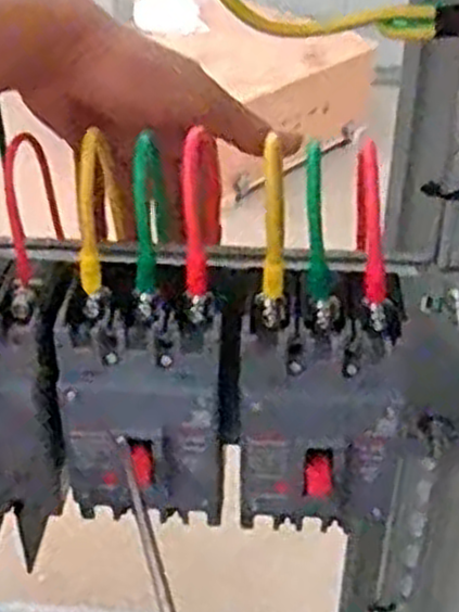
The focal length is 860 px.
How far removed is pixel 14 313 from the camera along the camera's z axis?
0.41 m

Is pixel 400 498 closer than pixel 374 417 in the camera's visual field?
No

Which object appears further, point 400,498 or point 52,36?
point 400,498

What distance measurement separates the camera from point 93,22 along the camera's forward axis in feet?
1.19

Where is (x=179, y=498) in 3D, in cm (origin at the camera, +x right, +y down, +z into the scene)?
(-2.5, 9.5, 44.0)

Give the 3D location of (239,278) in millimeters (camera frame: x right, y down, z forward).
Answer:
(5, -14, 408)

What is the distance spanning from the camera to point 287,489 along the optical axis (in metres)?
0.42

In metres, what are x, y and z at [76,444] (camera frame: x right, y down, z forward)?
(-0.073, 0.066, 0.420)

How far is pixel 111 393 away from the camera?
1.303 ft

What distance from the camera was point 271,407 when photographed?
15.63 inches

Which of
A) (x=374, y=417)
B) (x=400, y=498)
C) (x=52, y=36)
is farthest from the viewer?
(x=400, y=498)

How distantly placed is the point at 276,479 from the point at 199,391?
6.0 cm

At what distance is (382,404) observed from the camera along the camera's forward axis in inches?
15.58

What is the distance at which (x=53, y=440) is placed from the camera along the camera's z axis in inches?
16.65

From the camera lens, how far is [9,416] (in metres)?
0.41

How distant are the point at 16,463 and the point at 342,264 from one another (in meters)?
0.19

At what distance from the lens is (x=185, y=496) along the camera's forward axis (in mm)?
436

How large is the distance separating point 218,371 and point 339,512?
0.10 m

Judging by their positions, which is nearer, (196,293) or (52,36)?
(52,36)

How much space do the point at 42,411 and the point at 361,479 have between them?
0.15 m

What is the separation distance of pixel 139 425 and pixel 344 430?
94 mm

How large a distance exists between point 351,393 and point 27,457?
6.26 inches

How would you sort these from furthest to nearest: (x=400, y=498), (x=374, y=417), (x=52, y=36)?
(x=400, y=498) > (x=374, y=417) > (x=52, y=36)
